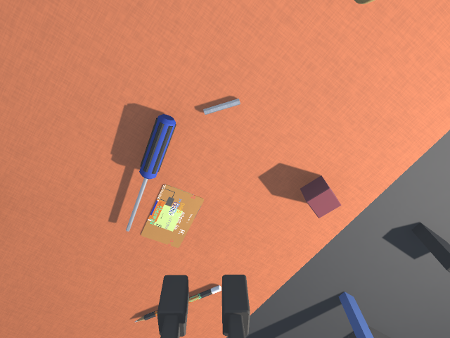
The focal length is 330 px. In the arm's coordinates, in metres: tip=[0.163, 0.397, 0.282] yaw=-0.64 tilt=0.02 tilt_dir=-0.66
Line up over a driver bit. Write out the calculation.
Driver bit: at (221, 106)
Where the gripper would land: (207, 99)
Offset right in the picture ≈ 0.016 m
Offset up in the picture ≈ -0.006 m
Picture right, in the arm's axes = (cos(yaw), sin(yaw)) = (cos(-0.64), sin(-0.64)) = (0.802, -0.597)
Picture up, in the arm's axes = (-sin(yaw), cos(yaw)) = (0.597, 0.802)
Move = offset right · picture right + offset up · picture up = 0.016 · (0.802, -0.597) + (-0.006) · (0.597, 0.802) = (0.009, -0.014) m
New position = tip + move = (0.163, 0.397) + (0.009, -0.014) = (0.172, 0.383) m
Distance to move = √(0.009² + (-0.014)²) = 0.017 m
Lined up before the move (within 0.02 m)? 0.017 < 0.02, so yes
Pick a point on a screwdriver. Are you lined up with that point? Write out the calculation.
Screwdriver: at (154, 154)
Where the gripper would land: (207, 99)
Offset right in the picture ≈ -0.058 m
Offset up in the picture ≈ -0.056 m
Picture right, in the arm's axes = (cos(yaw), sin(yaw)) = (cos(-0.64), sin(-0.64)) = (0.802, -0.597)
Picture up, in the arm's axes = (-sin(yaw), cos(yaw)) = (0.597, 0.802)
Move = offset right · picture right + offset up · picture up = -0.058 · (0.802, -0.597) + (-0.056) · (0.597, 0.802) = (-0.080, -0.010) m
New position = tip + move = (0.163, 0.397) + (-0.080, -0.010) = (0.083, 0.387) m
Distance to move = √((-0.080)² + (-0.010)²) = 0.081 m
Lined up (within 0.02 m)? 0.081 ≥ 0.02, so no
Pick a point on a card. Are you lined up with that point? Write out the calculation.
Card: at (171, 216)
Where the gripper would land: (207, 99)
Offset right in the picture ≈ -0.046 m
Offset up in the picture ≈ -0.153 m
Picture right, in the arm's axes = (cos(yaw), sin(yaw)) = (cos(-0.64), sin(-0.64)) = (0.802, -0.597)
Picture up, in the arm's axes = (-sin(yaw), cos(yaw)) = (0.597, 0.802)
Move = offset right · picture right + offset up · picture up = -0.046 · (0.802, -0.597) + (-0.153) · (0.597, 0.802) = (-0.128, -0.095) m
New position = tip + move = (0.163, 0.397) + (-0.128, -0.095) = (0.035, 0.302) m
Distance to move = √((-0.128)² + (-0.095)²) = 0.159 m
Lined up (within 0.02 m)? 0.159 ≥ 0.02, so no
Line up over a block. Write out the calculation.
Block: at (320, 197)
Where the gripper would land: (207, 99)
Offset right in the picture ≈ 0.130 m
Offset up in the picture ≈ -0.106 m
Picture right, in the arm's axes = (cos(yaw), sin(yaw)) = (cos(-0.64), sin(-0.64)) = (0.802, -0.597)
Picture up, in the arm's axes = (-sin(yaw), cos(yaw)) = (0.597, 0.802)
Move = offset right · picture right + offset up · picture up = 0.130 · (0.802, -0.597) + (-0.106) · (0.597, 0.802) = (0.041, -0.163) m
New position = tip + move = (0.163, 0.397) + (0.041, -0.163) = (0.204, 0.234) m
Distance to move = √(0.041² + (-0.163)²) = 0.168 m
Lined up before the move (within 0.02 m)? 0.168 ≥ 0.02, so no
